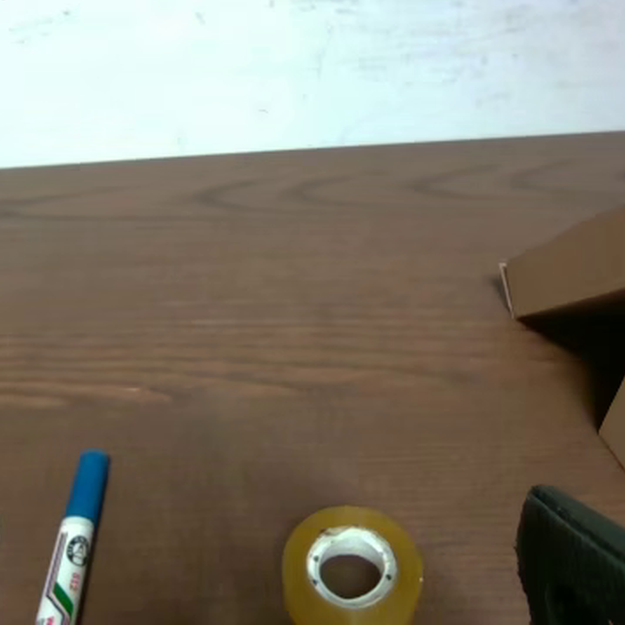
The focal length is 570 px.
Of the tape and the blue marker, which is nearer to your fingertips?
The tape.
